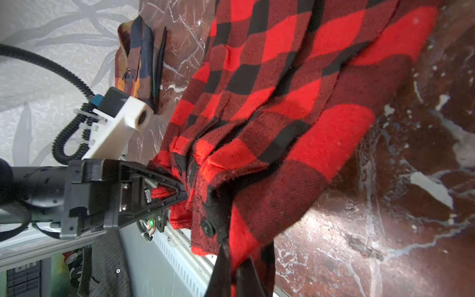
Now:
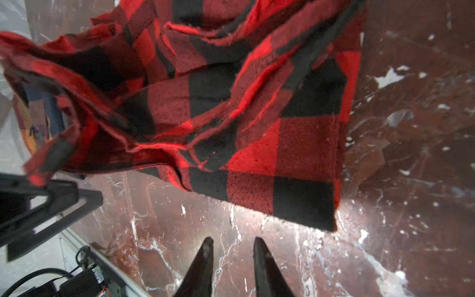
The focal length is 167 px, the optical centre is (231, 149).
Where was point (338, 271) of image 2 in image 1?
[406, 146]
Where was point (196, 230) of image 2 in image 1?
hidden
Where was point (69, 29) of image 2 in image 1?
out of view
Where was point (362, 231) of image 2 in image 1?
[442, 96]
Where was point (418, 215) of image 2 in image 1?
out of view
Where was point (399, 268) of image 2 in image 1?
out of view
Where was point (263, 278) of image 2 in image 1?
on the gripper
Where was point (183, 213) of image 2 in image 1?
hidden
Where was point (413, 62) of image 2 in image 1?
out of view
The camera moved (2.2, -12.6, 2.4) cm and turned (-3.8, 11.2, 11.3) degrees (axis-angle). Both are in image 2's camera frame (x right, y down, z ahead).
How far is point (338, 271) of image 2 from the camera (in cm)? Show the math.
Same point in image 1: (406, 146)
Lens distortion: small, but non-square pixels can throw off triangulation
Estimated depth ≈ 13.1 cm
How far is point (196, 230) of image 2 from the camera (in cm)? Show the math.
Same point in image 1: hidden, so can't triangulate
Estimated depth ≈ 20.9 cm
